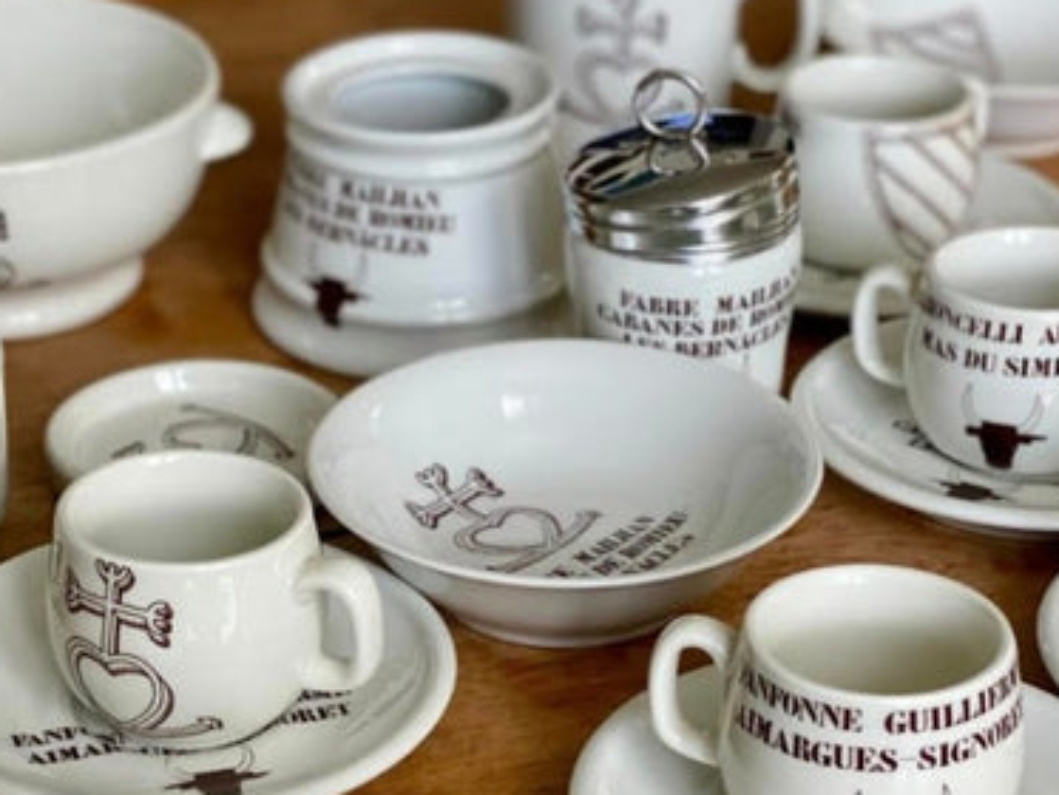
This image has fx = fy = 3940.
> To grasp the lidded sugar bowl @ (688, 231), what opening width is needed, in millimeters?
approx. 61 mm
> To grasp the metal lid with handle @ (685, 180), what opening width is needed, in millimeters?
approx. 60 mm
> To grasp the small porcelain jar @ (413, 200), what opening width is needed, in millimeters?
approx. 83 mm
